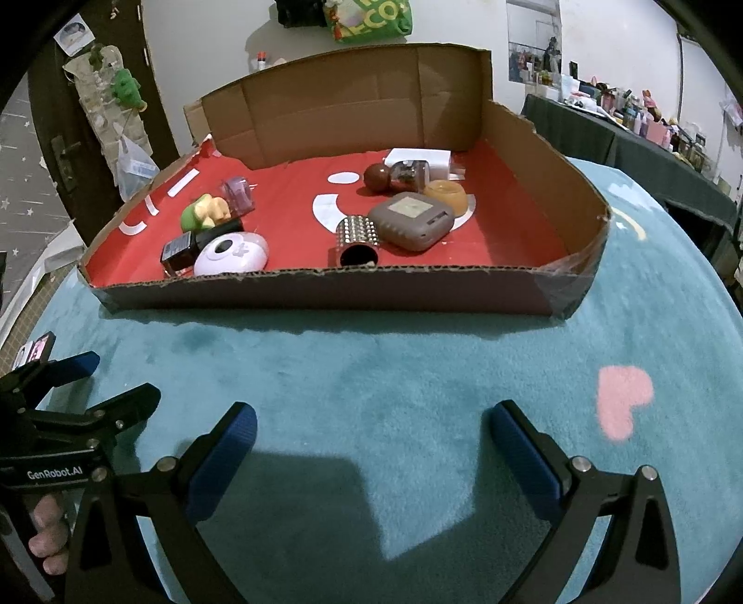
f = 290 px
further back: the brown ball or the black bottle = The brown ball
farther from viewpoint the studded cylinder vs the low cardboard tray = The studded cylinder
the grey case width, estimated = 5.1 cm
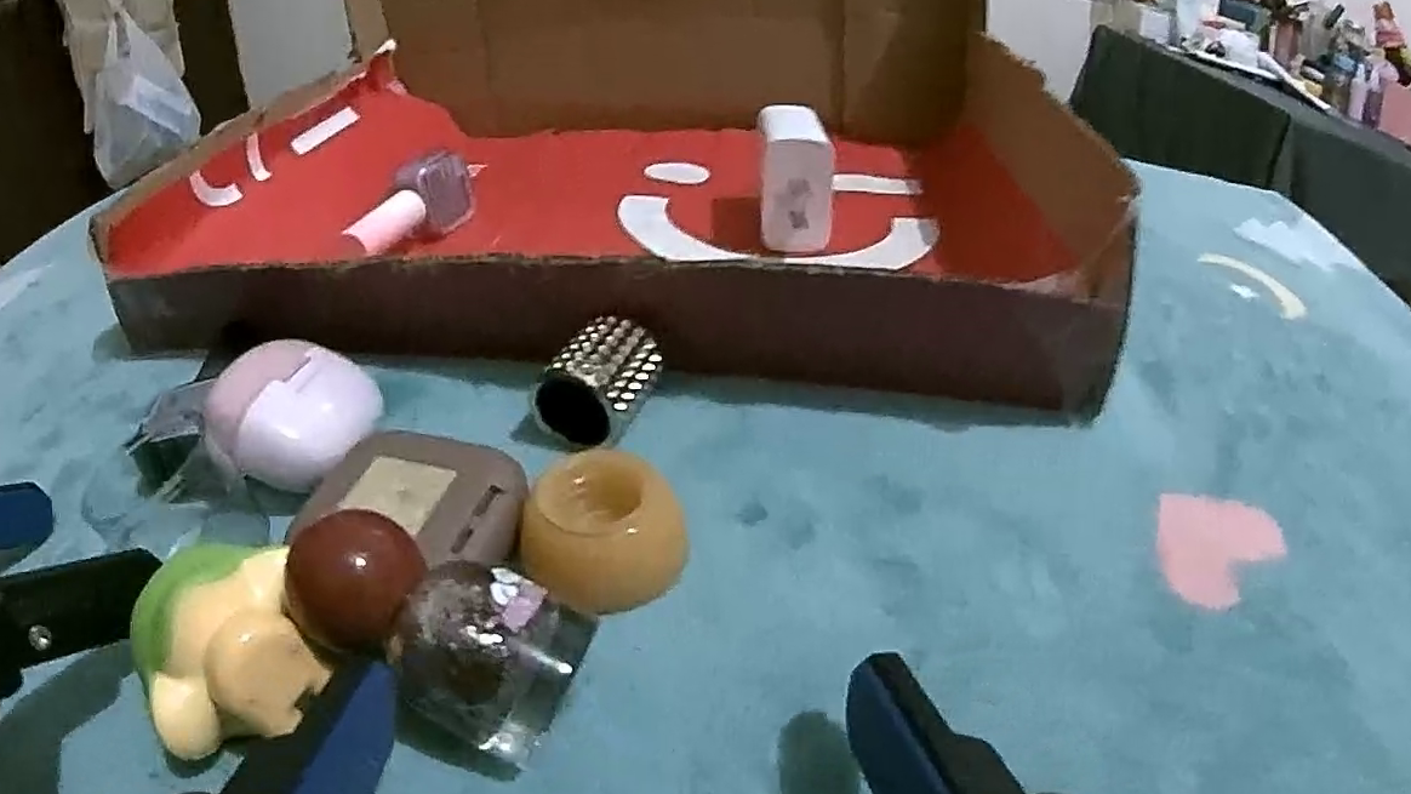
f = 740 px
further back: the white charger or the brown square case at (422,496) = The white charger
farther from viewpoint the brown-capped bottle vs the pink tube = The pink tube
